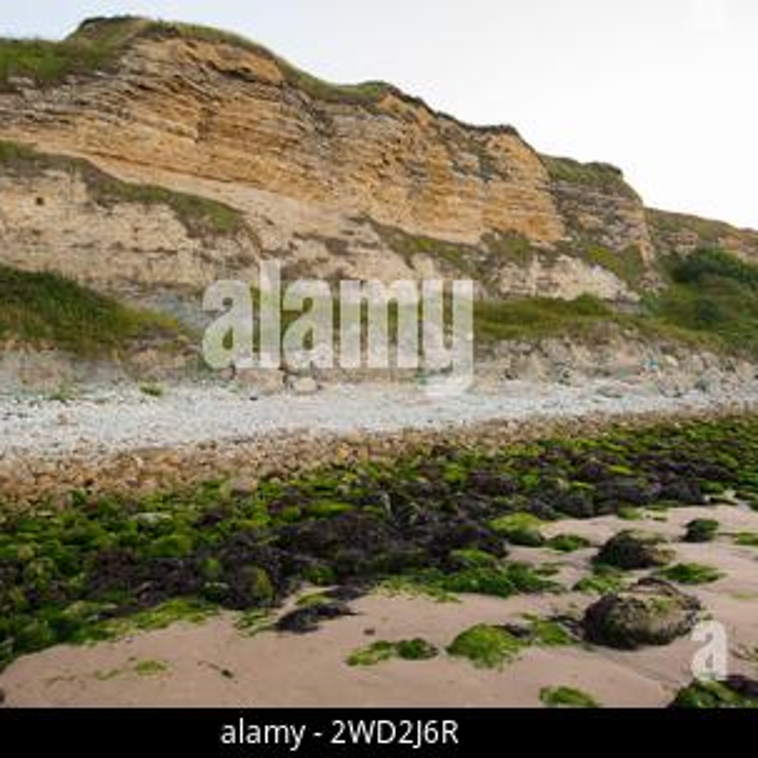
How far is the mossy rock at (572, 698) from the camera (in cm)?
447.5
